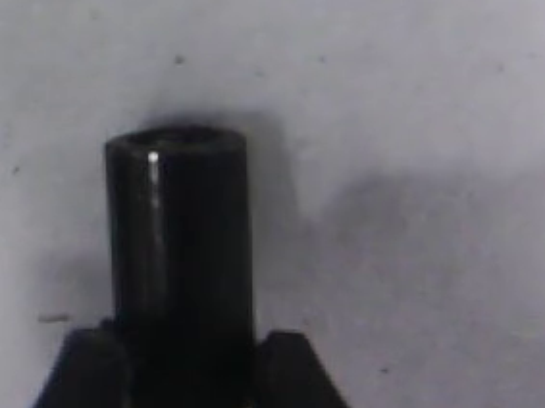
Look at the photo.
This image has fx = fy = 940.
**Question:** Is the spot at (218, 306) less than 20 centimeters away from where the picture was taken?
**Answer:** yes

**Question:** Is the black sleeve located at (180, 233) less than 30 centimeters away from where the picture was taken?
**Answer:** yes

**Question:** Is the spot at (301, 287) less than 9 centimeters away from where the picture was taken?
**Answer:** no

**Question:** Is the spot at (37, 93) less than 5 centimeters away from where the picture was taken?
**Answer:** no

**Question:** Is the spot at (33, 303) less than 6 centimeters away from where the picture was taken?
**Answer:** no

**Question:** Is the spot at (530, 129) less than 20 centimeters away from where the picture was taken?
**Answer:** yes

